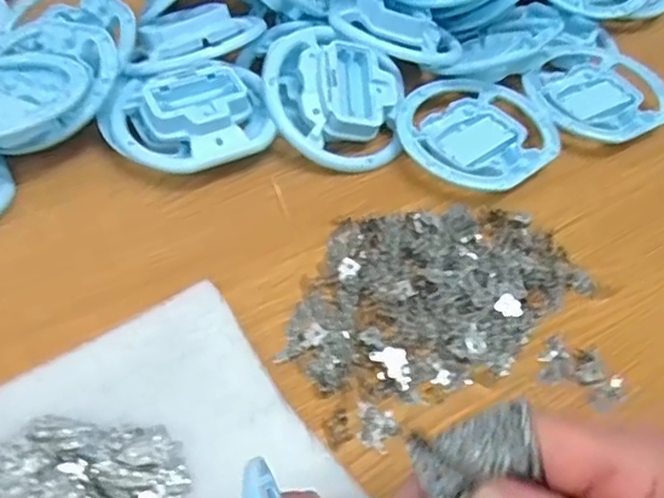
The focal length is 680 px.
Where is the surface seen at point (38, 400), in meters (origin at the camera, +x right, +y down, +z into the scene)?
(-0.138, 0.071, 0.319)

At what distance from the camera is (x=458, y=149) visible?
1.470ft

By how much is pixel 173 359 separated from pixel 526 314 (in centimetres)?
19.1

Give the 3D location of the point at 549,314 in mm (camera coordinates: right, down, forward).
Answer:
(122, 37, 380)

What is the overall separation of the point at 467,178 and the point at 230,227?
15.1cm

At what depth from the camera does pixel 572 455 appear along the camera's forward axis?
19.7 cm

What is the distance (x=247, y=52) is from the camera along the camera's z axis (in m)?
0.485

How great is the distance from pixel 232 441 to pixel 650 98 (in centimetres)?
39.2

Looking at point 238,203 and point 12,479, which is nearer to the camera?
point 12,479

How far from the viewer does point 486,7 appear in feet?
1.739

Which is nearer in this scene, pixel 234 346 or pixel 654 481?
pixel 654 481

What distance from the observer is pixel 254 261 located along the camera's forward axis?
1.317 feet

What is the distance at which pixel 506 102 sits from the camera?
48.0 centimetres

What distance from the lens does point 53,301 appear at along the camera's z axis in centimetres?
37.8

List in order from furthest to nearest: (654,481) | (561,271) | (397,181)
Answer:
(397,181) > (561,271) > (654,481)

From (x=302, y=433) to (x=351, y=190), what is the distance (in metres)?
0.171

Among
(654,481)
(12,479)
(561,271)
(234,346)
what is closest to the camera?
(654,481)

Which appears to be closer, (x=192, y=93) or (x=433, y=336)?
(x=433, y=336)

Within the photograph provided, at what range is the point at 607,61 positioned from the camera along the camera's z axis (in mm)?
520

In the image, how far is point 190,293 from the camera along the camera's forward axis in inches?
14.28

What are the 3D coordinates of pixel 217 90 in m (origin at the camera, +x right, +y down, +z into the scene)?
(-0.073, -0.101, 0.428)

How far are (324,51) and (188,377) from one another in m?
0.229

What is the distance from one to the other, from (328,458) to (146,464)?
81mm
